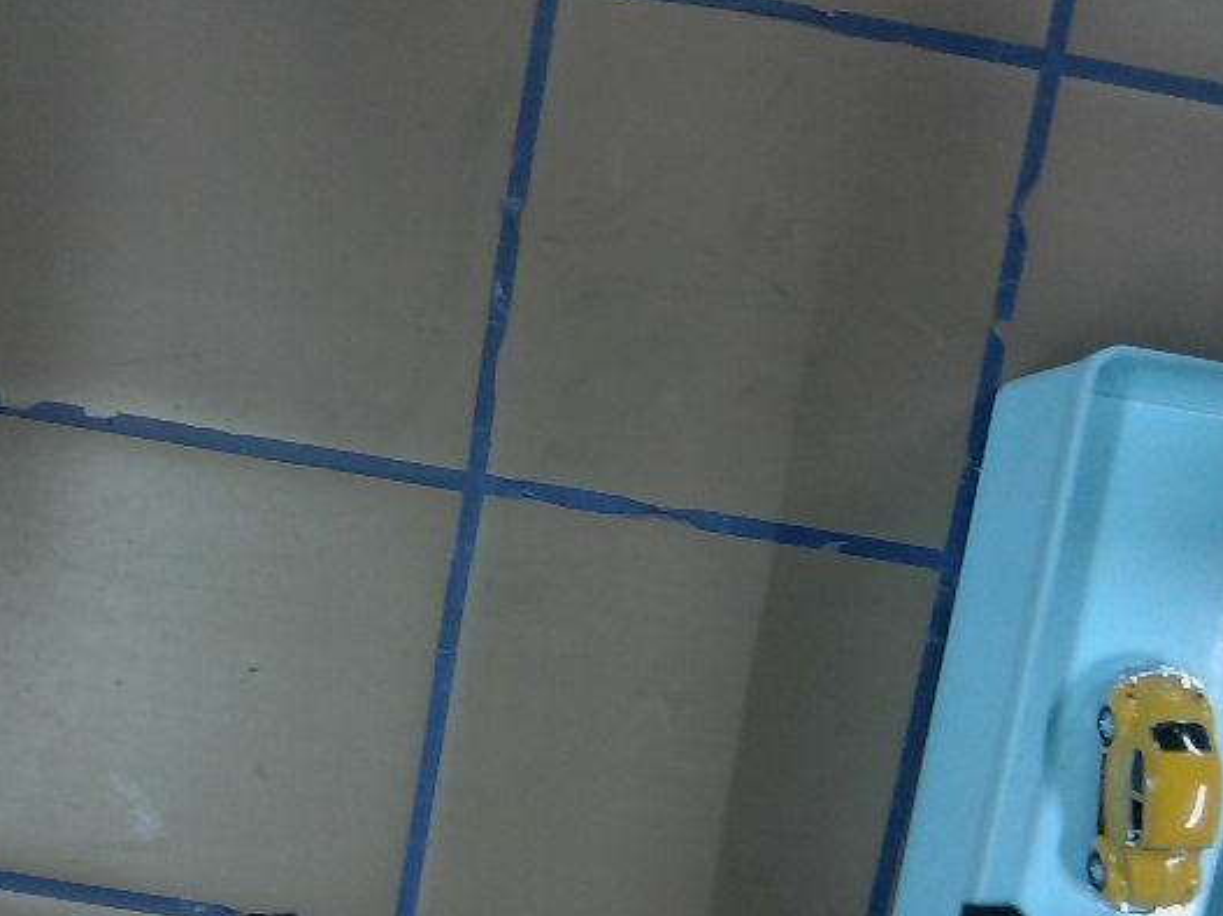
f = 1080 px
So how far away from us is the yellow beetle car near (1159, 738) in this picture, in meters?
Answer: 0.505
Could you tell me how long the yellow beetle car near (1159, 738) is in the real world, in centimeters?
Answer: 11.7
